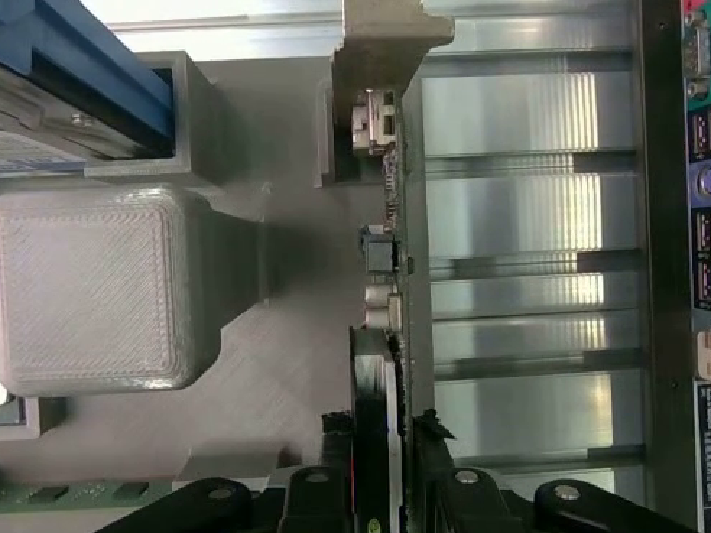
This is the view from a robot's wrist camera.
What's the depth of the gpu at pixel x=379, y=383 in this frame?
(A) 6.9 centimeters
(B) 14.1 centimeters
(C) 1.7 centimeters
(D) 3.4 centimeters
(B)
What's the depth of the metal bracket at pixel x=386, y=13 in this frame?
(A) 9.8 centimeters
(B) 4.6 centimeters
(C) 2.1 centimeters
(A)
What's the depth of the point at x=448, y=162 in this frame?
(A) 41.6 centimeters
(B) 77.8 centimeters
(C) 22.3 centimeters
(D) 11.9 centimeters
(C)
